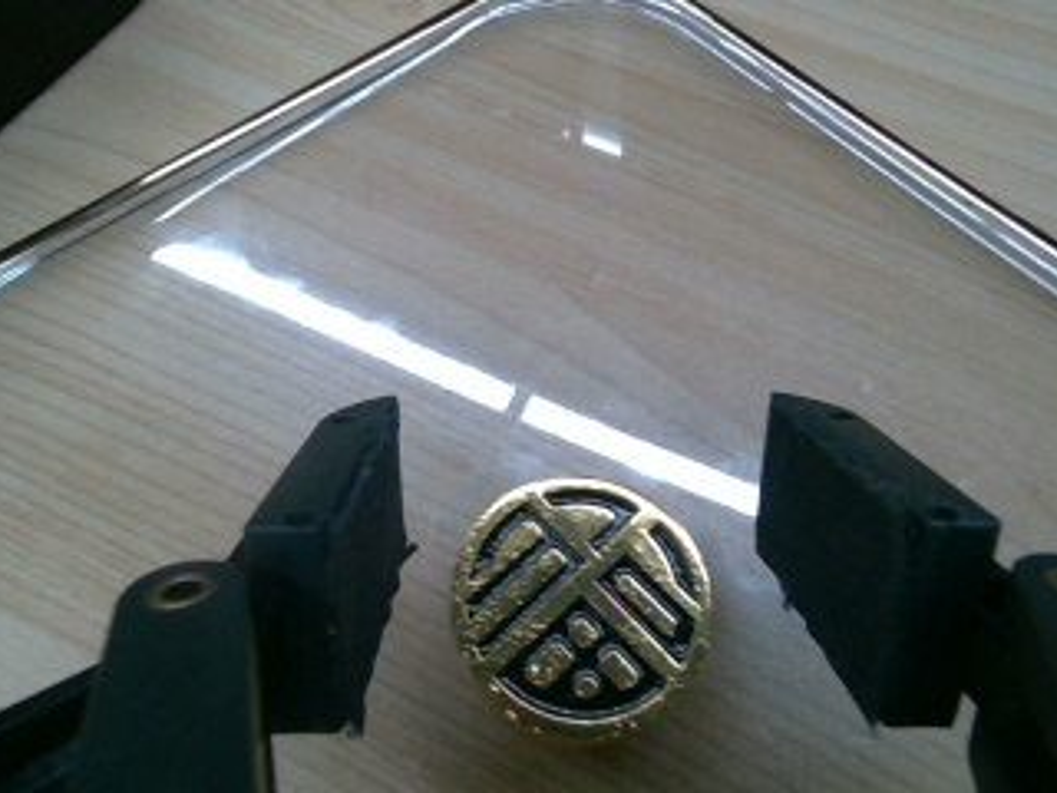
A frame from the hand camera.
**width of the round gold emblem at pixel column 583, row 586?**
It measures about 37 mm.

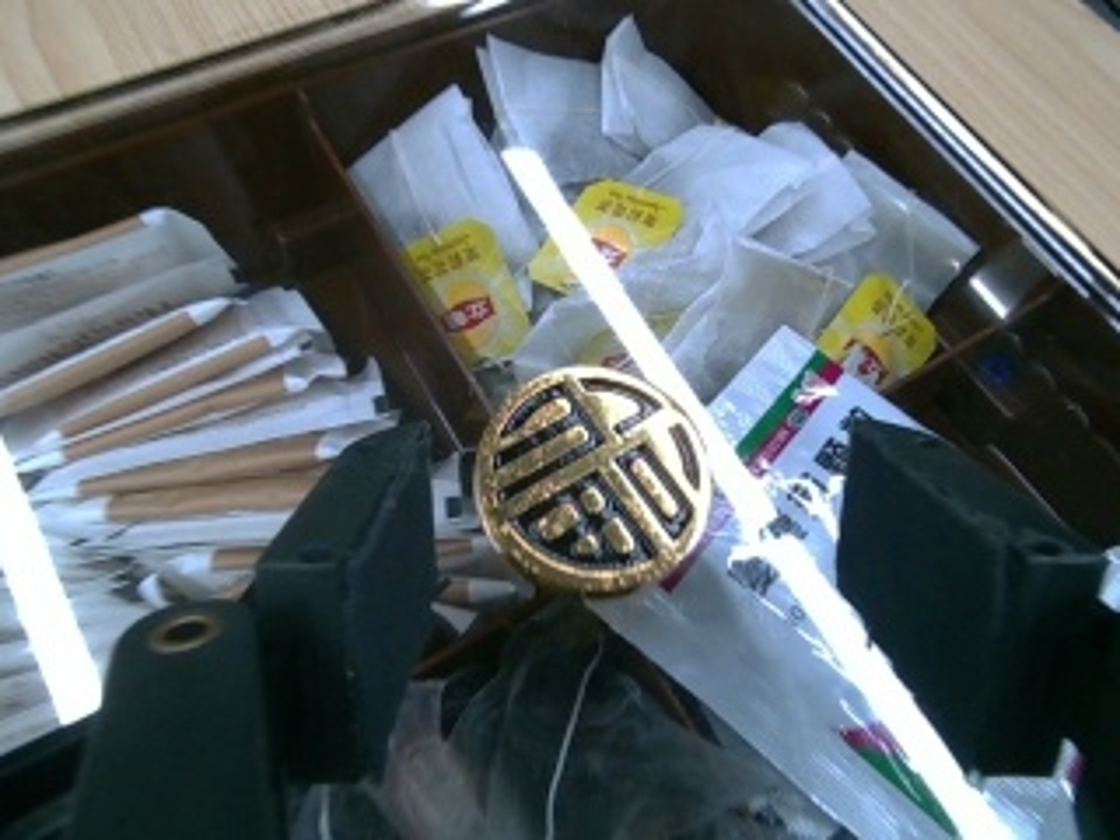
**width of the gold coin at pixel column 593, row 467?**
It measures about 38 mm.

